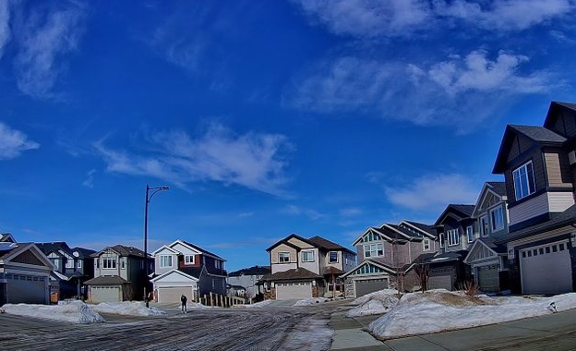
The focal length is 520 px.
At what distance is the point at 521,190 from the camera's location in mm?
27027

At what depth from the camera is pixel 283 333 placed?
21012 millimetres

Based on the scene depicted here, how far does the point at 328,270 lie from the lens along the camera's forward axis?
250 ft

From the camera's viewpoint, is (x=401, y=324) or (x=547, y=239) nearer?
(x=401, y=324)

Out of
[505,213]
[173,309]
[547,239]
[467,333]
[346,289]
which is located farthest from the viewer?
[346,289]

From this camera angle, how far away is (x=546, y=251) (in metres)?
24.0

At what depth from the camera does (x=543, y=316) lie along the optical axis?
50.8 feet

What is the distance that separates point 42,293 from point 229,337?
106ft

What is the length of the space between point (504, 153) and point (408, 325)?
16309 mm

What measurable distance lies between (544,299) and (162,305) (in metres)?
53.6

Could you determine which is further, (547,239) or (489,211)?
(489,211)

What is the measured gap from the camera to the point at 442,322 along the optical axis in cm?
1553

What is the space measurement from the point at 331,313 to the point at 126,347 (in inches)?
842

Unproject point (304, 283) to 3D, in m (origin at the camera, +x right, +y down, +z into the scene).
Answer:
(2.17, 14.45, 69.83)

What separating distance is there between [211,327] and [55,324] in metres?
9.37

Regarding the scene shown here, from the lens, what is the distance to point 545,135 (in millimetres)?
25053

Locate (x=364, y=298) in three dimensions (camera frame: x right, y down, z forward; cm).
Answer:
(729, 1179, 4973)

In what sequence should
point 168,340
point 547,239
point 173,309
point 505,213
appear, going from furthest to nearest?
point 173,309 > point 505,213 > point 547,239 > point 168,340

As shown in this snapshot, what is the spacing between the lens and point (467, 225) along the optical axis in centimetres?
4932

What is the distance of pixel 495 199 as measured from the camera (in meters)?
38.8

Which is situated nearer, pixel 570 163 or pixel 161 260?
pixel 570 163

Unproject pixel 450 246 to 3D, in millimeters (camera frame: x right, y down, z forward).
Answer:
(16475, 7141, 52515)

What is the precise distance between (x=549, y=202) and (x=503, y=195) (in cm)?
1378
